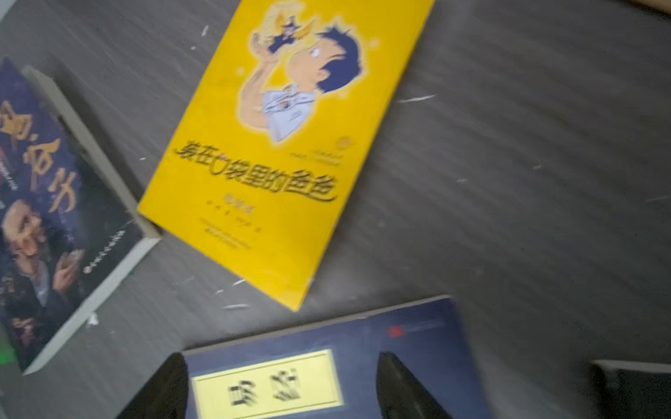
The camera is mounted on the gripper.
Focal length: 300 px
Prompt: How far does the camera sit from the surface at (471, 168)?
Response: The depth is 21.0 cm.

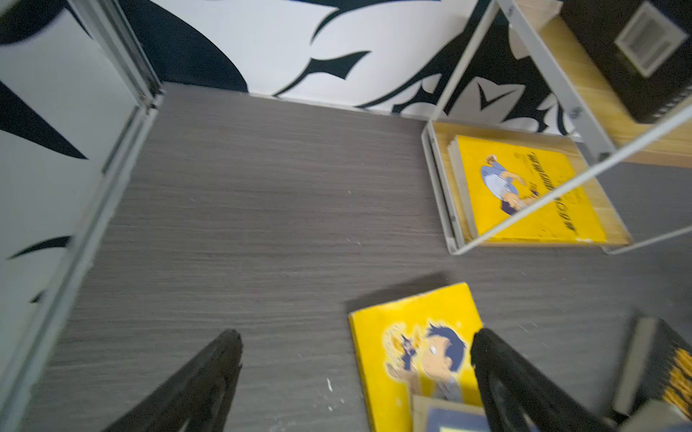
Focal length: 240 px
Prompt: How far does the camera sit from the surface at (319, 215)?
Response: The depth is 32.4 cm.

